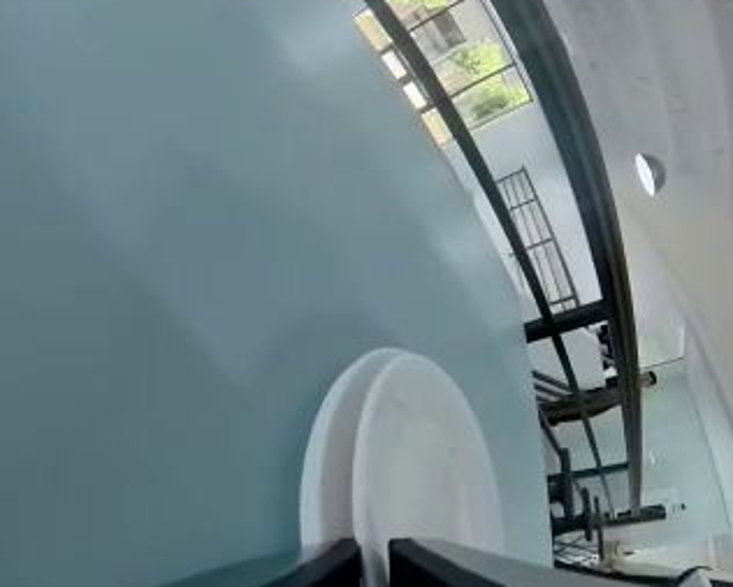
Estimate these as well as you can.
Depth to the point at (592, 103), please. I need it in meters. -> 6.020 m
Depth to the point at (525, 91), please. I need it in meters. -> 6.937 m
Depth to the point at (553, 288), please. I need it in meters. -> 5.267 m
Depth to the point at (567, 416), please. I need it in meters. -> 3.806 m
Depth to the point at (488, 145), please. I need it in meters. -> 7.761 m
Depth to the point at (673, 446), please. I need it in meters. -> 3.854 m
